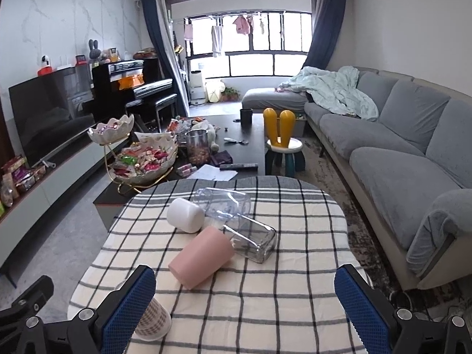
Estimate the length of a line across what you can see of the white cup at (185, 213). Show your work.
True size ≈ 6.5 cm
Endpoints: (179, 230), (191, 202)
Size in pixels = sqrt((191 - 179)^2 + (230 - 202)^2) = 30 px
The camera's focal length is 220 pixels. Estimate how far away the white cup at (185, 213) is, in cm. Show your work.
Depth = focal length * true size / size in pixels = 220 * 6.5 / 30 = 47.7 cm
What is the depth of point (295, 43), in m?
3.723
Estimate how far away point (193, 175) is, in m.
0.854
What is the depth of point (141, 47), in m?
2.669
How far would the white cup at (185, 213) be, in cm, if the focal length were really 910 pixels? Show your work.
Depth = focal length * true size / size in pixels = 910 * 6.5 / 30 = 197.2 cm
